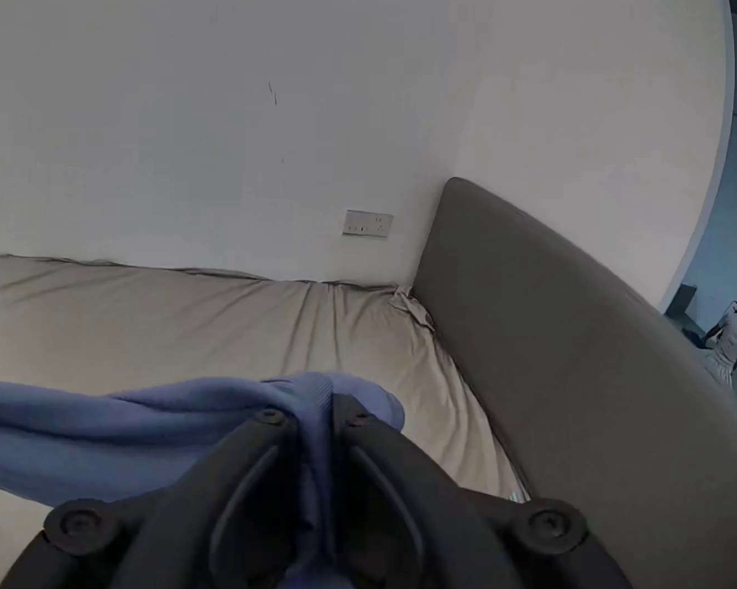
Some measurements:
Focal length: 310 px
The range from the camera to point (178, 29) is 55.3 cm.
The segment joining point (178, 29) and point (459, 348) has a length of 129.3 cm.
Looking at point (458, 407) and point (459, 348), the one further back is point (459, 348).
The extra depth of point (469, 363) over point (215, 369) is 20.3 cm.
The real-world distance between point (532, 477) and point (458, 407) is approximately 28.8 cm.
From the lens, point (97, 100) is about 57.2 cm away.
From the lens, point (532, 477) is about 62.2 cm away.
